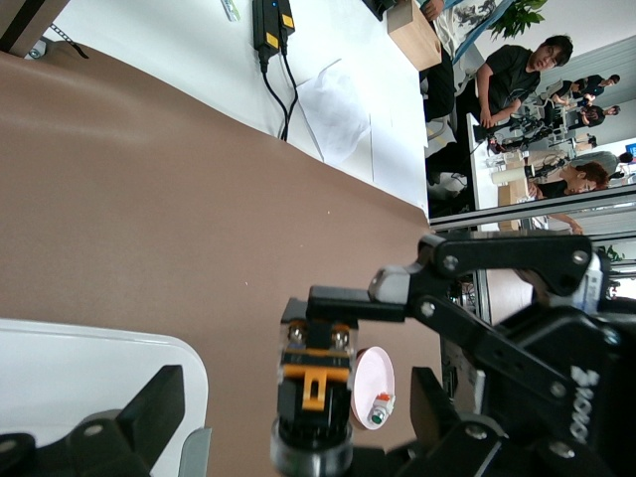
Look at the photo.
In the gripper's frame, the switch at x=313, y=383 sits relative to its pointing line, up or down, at one centimetre up.
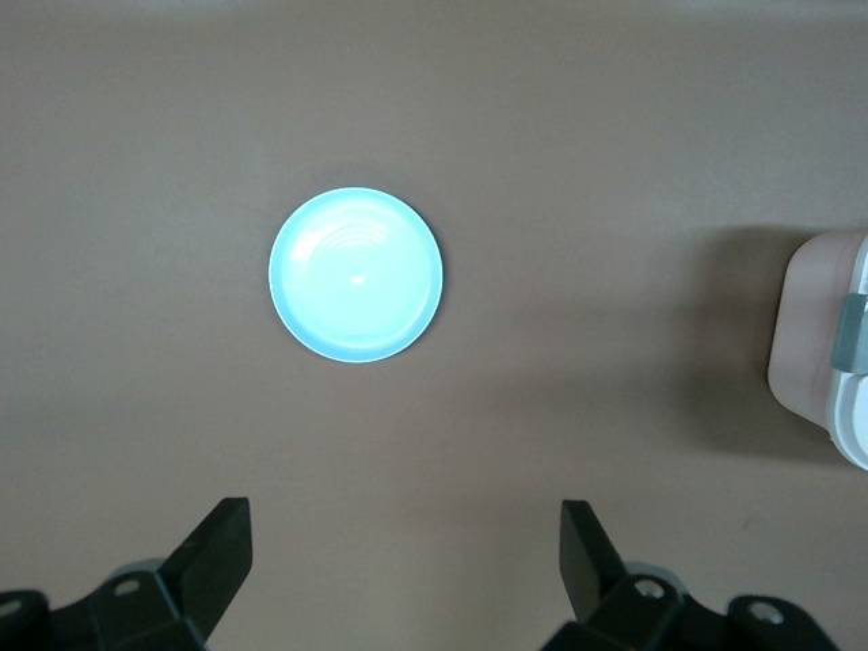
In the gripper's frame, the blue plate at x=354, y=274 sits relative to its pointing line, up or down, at nine centimetres up.
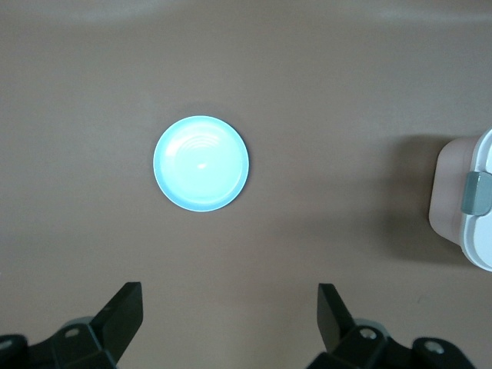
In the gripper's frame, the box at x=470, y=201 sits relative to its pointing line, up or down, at two centimetres up.
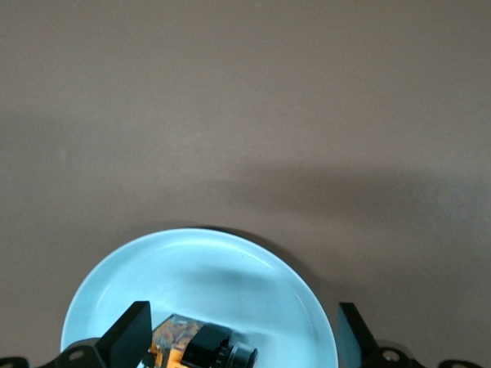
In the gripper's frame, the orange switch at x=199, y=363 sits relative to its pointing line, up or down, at four centimetres down.
